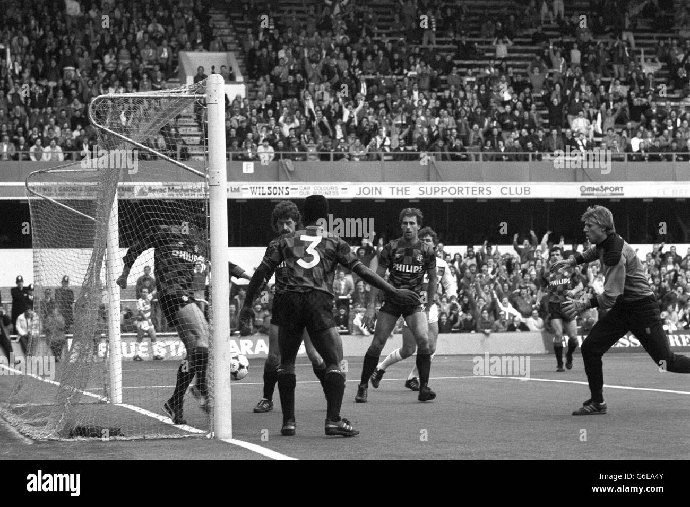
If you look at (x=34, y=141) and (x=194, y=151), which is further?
(x=34, y=141)

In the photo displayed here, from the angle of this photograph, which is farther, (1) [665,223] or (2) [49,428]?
(1) [665,223]

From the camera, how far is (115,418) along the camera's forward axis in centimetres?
1073

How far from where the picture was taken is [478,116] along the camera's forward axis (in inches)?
1307

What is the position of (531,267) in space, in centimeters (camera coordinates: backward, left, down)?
(-2877, -513, 39)

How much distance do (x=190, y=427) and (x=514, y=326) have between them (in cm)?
1699

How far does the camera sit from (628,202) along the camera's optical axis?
33938mm

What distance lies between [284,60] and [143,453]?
1081 inches

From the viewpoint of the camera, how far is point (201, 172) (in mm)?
9430

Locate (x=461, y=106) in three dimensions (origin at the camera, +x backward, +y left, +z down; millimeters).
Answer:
(-33812, -3775, -4773)

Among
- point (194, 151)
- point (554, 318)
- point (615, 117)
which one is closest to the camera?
point (194, 151)

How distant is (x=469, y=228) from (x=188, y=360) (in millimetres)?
23576

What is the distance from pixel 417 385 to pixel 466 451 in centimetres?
633

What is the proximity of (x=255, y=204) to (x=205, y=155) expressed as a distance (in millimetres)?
21631

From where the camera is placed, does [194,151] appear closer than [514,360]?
Yes

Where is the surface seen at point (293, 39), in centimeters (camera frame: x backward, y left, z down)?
(-3584, 176, -736)

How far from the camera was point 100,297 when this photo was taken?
33.9 ft

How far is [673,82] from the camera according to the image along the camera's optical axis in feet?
123

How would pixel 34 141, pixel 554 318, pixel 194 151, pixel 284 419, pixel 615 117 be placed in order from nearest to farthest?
pixel 284 419
pixel 194 151
pixel 554 318
pixel 34 141
pixel 615 117

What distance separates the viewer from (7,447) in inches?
342

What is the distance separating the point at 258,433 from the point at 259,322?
49.9 ft

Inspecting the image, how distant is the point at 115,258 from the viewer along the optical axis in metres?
11.4
